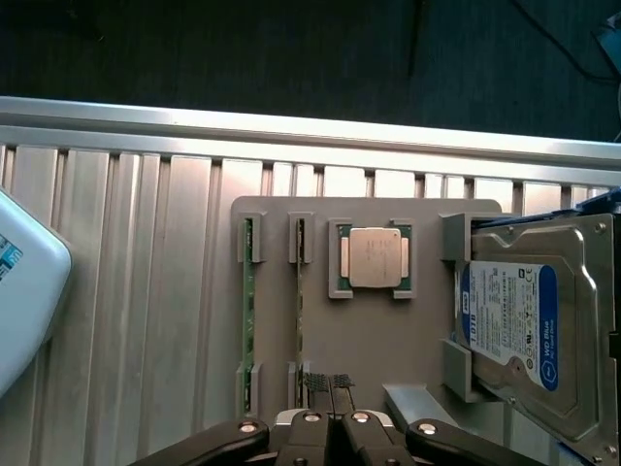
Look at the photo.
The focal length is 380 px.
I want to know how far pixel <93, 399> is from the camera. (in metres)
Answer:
Depth: 0.287 metres.
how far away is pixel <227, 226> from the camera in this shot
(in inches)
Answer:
It's roughly 11.6 inches from the lens.
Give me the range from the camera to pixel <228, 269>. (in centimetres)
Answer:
It's roughly 29.2 centimetres from the lens.
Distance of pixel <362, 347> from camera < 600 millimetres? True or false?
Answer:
true
